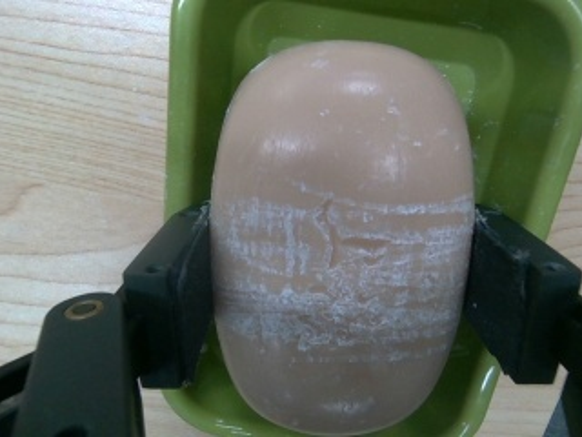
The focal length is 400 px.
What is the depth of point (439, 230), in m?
0.076
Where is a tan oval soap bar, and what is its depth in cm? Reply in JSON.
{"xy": [342, 193], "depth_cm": 7.1}
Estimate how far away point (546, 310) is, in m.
0.069
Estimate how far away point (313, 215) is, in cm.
7.3
